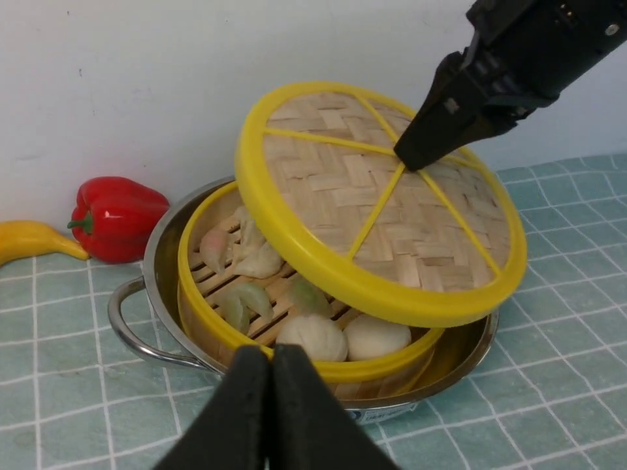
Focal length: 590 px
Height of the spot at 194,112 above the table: 0.12 meters
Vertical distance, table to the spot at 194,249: 0.08 meters
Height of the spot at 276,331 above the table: 0.07 meters
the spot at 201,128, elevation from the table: 0.10 meters
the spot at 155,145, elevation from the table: 0.08 meters
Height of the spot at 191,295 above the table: 0.08 meters
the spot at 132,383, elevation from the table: 0.00 meters
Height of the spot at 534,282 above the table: 0.00 meters
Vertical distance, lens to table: 0.38 meters
